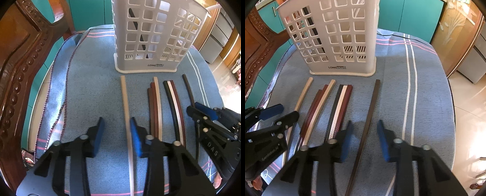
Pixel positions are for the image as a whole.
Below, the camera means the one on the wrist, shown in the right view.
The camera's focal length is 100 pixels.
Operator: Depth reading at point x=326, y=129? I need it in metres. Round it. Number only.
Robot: 0.12
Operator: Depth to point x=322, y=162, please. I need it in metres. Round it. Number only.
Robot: 0.05
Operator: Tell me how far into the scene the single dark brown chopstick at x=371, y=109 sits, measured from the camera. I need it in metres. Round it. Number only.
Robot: 0.13
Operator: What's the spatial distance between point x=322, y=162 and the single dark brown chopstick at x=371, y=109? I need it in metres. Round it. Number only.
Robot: 0.10
